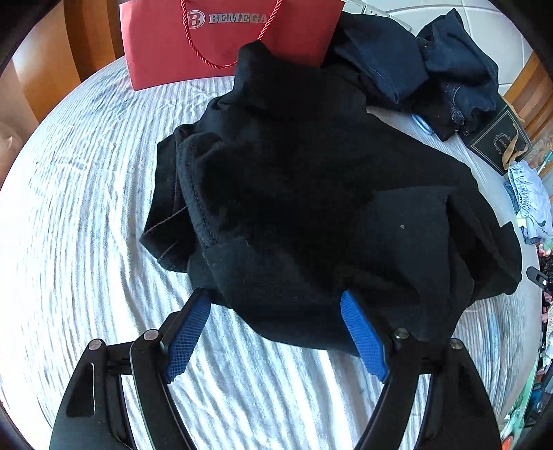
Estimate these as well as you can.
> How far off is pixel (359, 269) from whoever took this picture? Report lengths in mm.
~138 mm
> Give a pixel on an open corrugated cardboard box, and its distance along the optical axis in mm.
No open corrugated cardboard box in view
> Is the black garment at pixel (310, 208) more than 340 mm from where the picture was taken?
No
